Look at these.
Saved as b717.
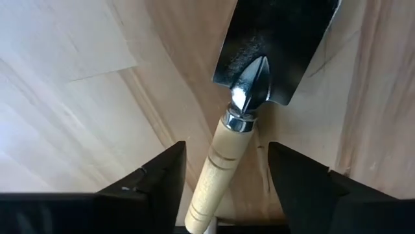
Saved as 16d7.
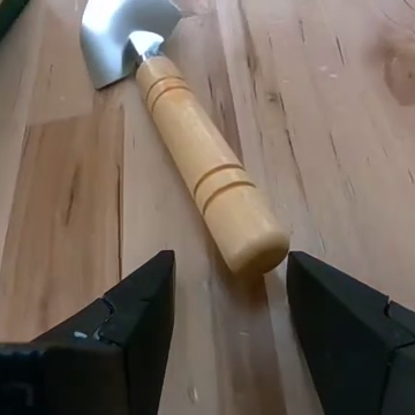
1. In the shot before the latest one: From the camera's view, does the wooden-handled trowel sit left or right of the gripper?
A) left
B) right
B)
